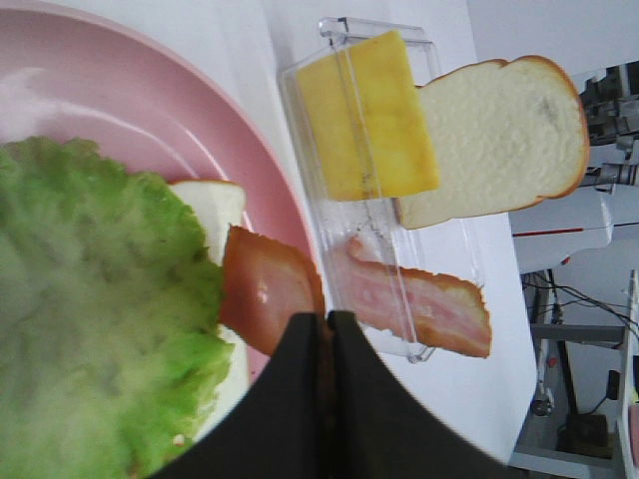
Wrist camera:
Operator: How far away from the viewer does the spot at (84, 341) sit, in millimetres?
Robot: 151 mm
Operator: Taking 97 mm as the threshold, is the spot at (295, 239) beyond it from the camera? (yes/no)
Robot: yes
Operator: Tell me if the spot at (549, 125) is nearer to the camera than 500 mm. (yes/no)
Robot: yes
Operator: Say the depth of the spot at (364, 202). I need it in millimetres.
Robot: 274 mm
